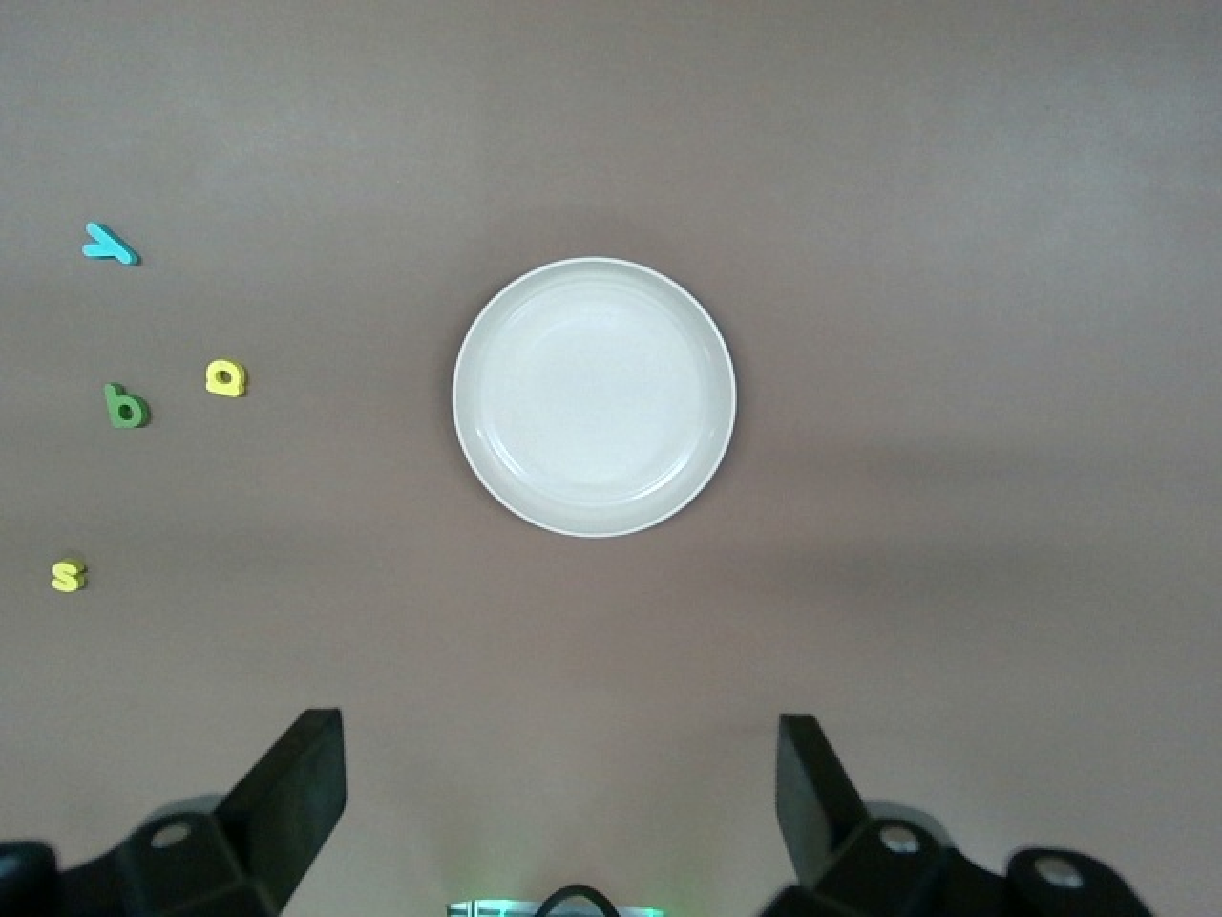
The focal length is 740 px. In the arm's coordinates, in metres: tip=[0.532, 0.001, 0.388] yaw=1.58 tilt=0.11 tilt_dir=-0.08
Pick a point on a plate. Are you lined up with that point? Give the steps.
Plate: at (596, 371)
Where the gripper would land: (600, 422)
Error right in the image ≈ -0.002 m
Error up in the image ≈ 0.038 m
Image right, in the arm's axes = (cos(yaw), sin(yaw)) = (cos(1.58), sin(1.58)) = (-0.009, 1.000)
Image up, in the arm's axes = (-sin(yaw), cos(yaw)) = (-1.000, -0.009)
Move = error right × image right + error up × image up = -0.002 × (-0.009, 1.000) + 0.038 × (-1.000, -0.009) = (-0.038, -0.002) m
New position = tip + move = (0.532, 0.001) + (-0.038, -0.002) = (0.494, -0.001) m
Distance to move = √((-0.038)² + (-0.002)²) = 0.038 m
Lined up (within 0.02 m)? 0.038 ≥ 0.02, so no
